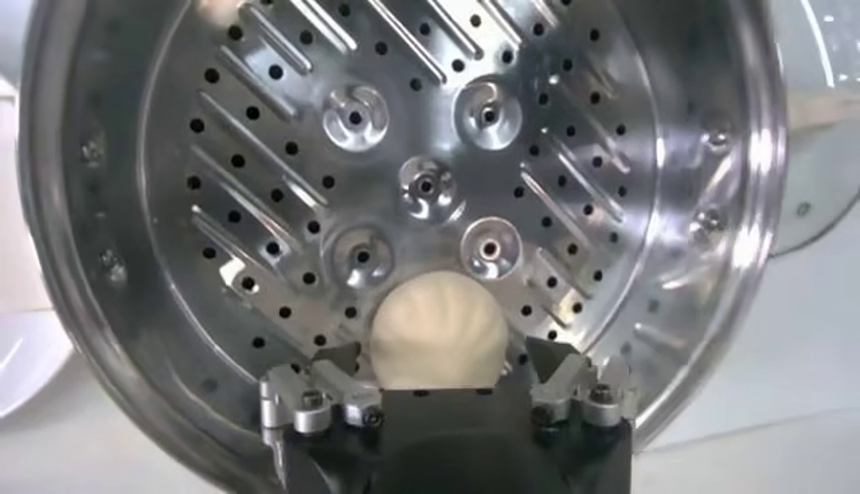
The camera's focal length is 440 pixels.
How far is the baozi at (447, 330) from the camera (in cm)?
25.1
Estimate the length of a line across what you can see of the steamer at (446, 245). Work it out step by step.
Actual span ≈ 29.5 cm
Endpoints: (36, 245), (769, 245)
Apparent span = 769 - 36 = 733 px
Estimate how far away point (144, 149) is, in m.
0.206
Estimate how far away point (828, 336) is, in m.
0.509
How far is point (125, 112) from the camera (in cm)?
18.9
